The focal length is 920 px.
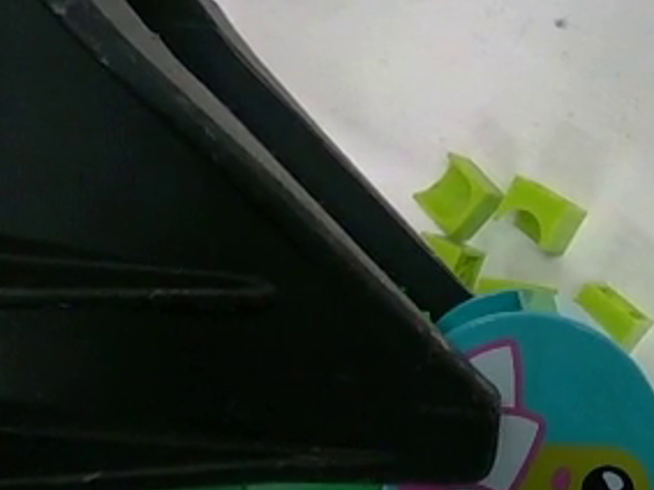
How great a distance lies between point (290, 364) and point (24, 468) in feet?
0.105

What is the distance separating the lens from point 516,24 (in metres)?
0.242

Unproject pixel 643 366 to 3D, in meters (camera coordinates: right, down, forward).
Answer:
(0.077, 0.030, 0.215)

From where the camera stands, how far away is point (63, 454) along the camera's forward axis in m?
0.109

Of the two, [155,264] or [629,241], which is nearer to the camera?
[155,264]

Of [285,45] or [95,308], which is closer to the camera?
[95,308]

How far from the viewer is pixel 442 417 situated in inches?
4.40

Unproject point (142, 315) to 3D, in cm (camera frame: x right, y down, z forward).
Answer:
(-2.1, 0.8, 11.0)

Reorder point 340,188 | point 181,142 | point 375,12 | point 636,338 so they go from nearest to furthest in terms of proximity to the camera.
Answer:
point 181,142, point 340,188, point 636,338, point 375,12

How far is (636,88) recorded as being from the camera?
0.729 ft

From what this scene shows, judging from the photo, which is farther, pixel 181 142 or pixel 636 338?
pixel 636 338

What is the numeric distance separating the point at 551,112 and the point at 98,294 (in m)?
0.158

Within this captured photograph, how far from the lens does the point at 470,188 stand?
9.41 inches

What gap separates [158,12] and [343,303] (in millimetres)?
63

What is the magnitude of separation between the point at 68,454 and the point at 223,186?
36 millimetres

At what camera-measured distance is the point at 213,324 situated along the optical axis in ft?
0.361

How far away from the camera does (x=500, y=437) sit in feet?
0.382

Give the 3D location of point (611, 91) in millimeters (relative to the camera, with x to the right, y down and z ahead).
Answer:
(71, -39, 226)

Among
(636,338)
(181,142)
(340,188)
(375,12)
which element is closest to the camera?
(181,142)

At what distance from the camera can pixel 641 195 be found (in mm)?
219

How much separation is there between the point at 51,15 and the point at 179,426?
48mm

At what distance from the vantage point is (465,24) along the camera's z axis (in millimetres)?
250
